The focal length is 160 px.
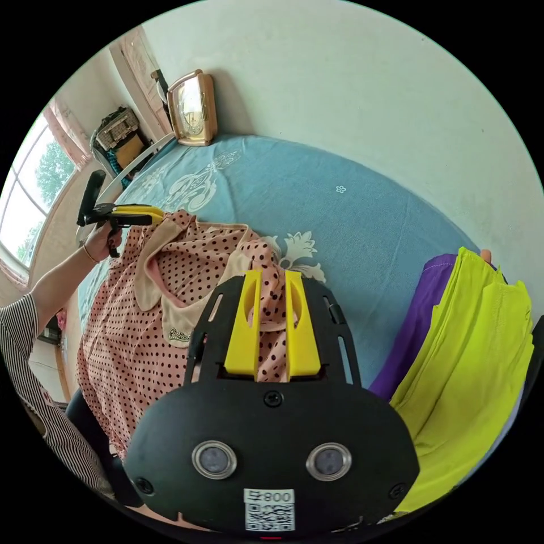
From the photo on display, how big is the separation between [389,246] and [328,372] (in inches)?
12.33

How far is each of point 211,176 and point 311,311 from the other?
22.77 inches

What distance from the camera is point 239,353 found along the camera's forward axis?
6.5 centimetres

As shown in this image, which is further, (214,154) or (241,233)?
(214,154)

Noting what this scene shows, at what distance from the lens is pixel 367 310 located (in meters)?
0.238

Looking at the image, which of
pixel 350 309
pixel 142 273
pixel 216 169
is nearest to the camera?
pixel 350 309

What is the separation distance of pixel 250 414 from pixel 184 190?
642 mm

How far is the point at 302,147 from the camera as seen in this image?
0.439 meters

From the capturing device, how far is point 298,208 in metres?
0.336

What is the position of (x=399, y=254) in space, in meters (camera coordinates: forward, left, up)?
(0.257, -0.249, 0.046)

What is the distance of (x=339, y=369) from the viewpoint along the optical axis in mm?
58

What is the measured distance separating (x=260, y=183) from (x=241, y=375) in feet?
1.477

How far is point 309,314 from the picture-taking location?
8.4 centimetres

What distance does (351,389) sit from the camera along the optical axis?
0.046m

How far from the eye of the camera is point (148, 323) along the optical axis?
0.291m

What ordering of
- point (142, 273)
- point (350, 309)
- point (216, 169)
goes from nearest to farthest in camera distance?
point (350, 309) → point (142, 273) → point (216, 169)

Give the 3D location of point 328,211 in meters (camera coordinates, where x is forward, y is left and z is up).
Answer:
(0.319, -0.120, 0.145)

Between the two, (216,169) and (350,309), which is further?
(216,169)

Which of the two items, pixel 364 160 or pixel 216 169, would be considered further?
pixel 216 169

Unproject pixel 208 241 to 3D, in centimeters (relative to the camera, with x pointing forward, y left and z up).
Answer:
(31.6, 14.1, 7.7)

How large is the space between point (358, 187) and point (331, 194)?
0.082 meters

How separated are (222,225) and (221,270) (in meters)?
0.117

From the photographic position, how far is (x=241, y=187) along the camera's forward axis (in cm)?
40.1
